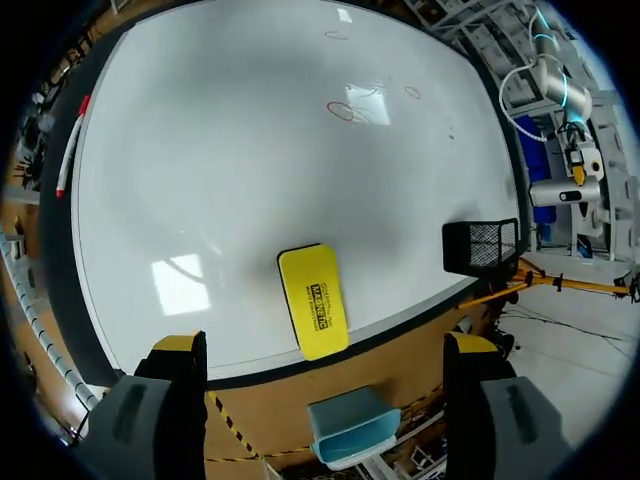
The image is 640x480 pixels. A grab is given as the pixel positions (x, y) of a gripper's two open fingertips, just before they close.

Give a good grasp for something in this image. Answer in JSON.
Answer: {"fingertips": [[276, 309], [344, 290]]}

